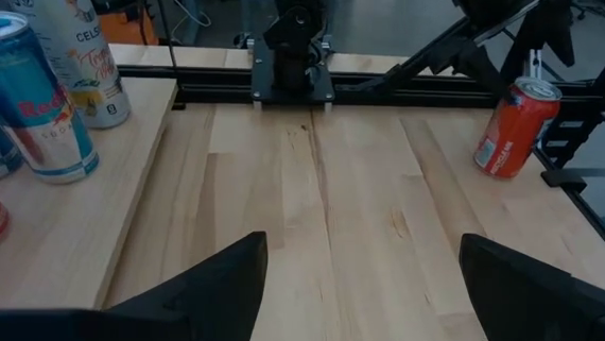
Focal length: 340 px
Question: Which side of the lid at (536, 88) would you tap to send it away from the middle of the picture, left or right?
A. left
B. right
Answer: A

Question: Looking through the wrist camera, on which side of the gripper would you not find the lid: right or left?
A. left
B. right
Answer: A

